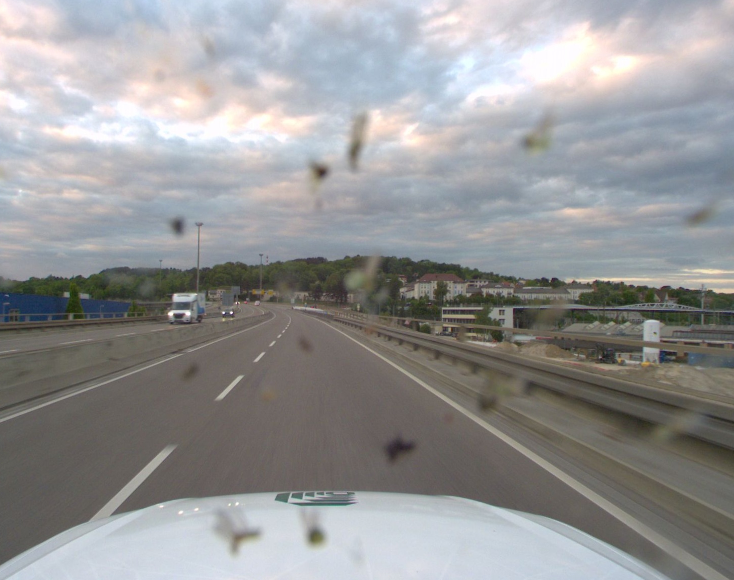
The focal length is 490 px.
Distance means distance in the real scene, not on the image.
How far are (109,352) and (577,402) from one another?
38.4 feet

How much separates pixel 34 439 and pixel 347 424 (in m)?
3.89

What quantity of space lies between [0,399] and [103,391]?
1.78 meters

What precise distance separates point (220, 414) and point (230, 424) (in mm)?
749

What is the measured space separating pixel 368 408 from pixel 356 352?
384 inches

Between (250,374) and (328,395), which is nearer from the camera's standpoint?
(328,395)

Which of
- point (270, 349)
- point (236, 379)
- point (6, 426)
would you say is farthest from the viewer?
point (270, 349)

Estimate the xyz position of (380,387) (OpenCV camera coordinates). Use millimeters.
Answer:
(211, 1856, 9407)

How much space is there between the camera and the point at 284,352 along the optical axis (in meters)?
16.9

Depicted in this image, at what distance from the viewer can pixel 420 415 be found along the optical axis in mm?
6987

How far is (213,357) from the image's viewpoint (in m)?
15.5

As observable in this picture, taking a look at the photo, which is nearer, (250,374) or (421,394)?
(421,394)

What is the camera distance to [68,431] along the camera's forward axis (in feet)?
19.1

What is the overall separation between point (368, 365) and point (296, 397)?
16.3 feet

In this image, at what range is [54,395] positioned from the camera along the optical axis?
8404 mm

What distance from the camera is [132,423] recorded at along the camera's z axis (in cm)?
638

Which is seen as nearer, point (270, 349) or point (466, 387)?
point (466, 387)

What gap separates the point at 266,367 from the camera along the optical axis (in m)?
12.7

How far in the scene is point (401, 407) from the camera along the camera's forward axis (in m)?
7.54

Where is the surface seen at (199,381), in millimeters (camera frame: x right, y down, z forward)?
(-3645, 1962, 10179)

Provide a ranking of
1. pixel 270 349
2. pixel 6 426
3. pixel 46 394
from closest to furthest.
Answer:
pixel 6 426
pixel 46 394
pixel 270 349

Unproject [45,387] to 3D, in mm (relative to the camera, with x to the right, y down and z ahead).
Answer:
(-6251, 1859, 8743)

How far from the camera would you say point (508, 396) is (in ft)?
24.7
